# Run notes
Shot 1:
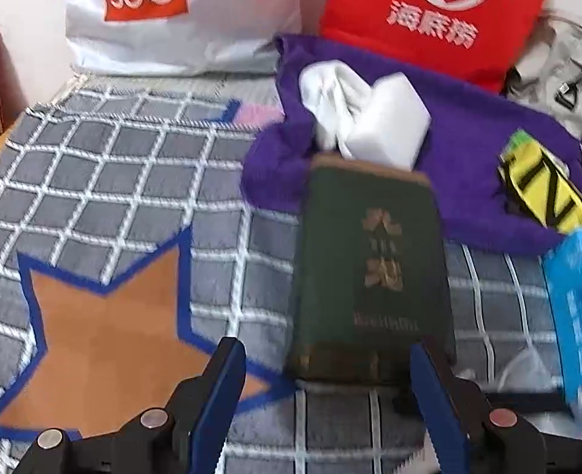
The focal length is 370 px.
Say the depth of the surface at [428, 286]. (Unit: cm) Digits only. 17.2
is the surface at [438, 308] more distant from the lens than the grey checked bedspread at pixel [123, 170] No
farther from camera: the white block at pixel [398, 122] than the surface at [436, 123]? No
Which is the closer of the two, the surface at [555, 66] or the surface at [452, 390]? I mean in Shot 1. surface at [452, 390]
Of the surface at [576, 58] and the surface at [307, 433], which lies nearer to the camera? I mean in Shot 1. surface at [307, 433]
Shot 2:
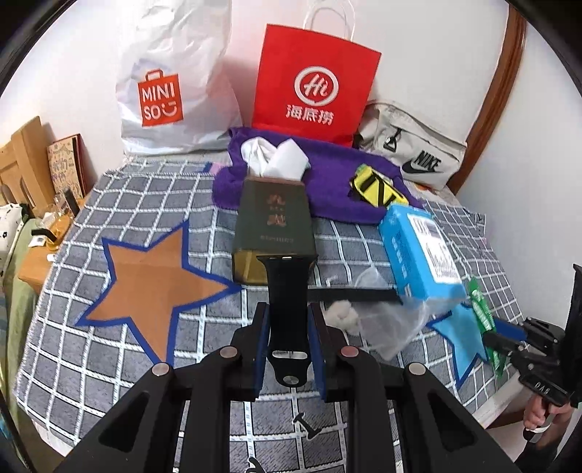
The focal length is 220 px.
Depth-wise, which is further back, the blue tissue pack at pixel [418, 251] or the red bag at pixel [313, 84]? red bag
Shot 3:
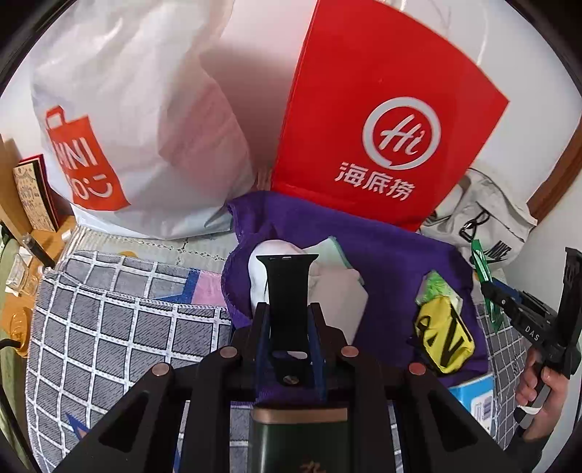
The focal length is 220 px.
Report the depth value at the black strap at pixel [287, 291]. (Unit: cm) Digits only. 12.0
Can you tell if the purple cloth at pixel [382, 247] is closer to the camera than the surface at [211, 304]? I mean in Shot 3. No
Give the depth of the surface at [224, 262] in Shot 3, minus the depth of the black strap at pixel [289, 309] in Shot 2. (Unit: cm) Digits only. 11.5
